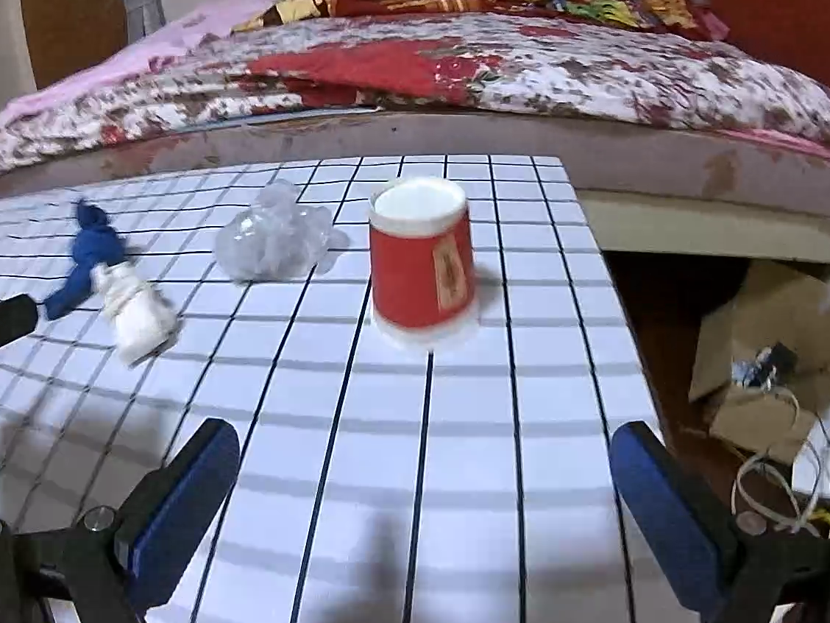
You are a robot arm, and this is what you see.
Suppose a light puff of air blows the white crumpled tissue slightly toward the camera's left. Do the white crumpled tissue and the upside-down red paper cup end up closer together or further apart? Answer: further apart
Setting something down next to the white crumpled tissue but not between the white crumpled tissue and the upside-down red paper cup, which side of the white crumpled tissue should it go, right or left? Answer: left
